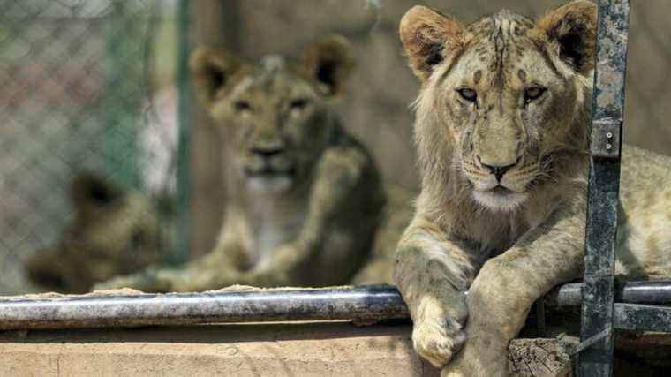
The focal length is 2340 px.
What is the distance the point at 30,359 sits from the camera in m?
5.75

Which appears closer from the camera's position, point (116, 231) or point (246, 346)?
point (246, 346)

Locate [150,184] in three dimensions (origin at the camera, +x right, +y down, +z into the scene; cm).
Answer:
(-106, -2, 1336)

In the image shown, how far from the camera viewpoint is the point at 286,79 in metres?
11.2

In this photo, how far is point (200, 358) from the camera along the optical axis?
562 centimetres

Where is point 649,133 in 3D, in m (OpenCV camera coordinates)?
(1.35, -0.23, 10.02)

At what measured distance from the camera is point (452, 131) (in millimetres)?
6004

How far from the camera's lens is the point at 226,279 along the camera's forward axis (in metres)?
10.7

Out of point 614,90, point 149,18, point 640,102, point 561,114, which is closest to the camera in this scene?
point 614,90

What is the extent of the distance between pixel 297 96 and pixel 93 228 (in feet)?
7.35

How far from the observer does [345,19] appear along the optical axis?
11.7m

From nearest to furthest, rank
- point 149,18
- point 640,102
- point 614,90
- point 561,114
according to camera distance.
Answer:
point 614,90
point 561,114
point 640,102
point 149,18

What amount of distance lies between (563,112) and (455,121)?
0.28m

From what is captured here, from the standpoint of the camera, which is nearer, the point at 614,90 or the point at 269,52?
the point at 614,90

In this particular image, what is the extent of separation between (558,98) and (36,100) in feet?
32.3

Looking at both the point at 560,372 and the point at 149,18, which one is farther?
the point at 149,18

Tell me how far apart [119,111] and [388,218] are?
7.75ft

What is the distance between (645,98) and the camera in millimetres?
10102

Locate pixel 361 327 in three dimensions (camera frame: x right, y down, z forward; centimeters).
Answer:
(6, 34, 566)

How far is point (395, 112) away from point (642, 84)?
1610 millimetres

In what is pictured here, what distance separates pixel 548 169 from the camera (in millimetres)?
5801

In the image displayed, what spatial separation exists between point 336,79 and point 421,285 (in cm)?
593

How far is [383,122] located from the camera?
38.1ft
